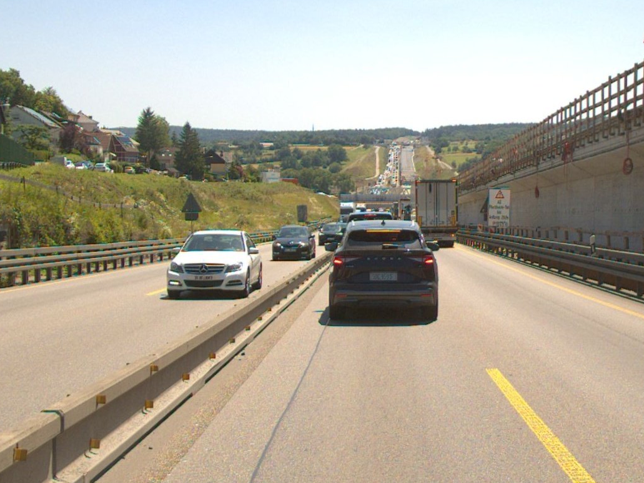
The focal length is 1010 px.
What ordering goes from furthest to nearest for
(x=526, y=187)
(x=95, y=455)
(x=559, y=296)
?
1. (x=526, y=187)
2. (x=559, y=296)
3. (x=95, y=455)

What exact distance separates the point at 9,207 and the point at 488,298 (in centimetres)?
1581

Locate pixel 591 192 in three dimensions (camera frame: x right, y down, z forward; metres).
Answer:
(11.83, -2.07, 43.55)

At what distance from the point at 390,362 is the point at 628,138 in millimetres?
23612

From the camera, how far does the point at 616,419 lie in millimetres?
7900

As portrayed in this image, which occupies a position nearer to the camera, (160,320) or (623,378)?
(623,378)

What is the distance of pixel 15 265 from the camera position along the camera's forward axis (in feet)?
89.2

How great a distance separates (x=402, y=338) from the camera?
1370 centimetres

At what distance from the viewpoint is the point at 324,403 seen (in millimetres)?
8799

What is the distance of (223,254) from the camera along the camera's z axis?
23289 millimetres

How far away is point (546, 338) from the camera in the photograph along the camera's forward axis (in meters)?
13.5

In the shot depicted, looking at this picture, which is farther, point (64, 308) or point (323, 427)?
point (64, 308)

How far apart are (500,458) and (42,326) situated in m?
10.8

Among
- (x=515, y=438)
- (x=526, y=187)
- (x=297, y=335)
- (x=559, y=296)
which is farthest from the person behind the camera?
(x=526, y=187)

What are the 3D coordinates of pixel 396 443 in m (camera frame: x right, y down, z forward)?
(0.53, 1.37, 7.15)

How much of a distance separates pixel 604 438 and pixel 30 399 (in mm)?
5161

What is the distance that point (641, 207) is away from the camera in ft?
115

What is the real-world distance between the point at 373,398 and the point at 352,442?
1.81 metres

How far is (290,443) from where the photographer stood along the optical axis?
713 cm

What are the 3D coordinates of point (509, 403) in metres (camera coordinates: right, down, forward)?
(1.63, 1.34, 8.68)

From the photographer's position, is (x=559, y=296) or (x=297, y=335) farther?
(x=559, y=296)

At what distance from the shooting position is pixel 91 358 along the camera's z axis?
1222 cm

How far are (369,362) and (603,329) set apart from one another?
194 inches
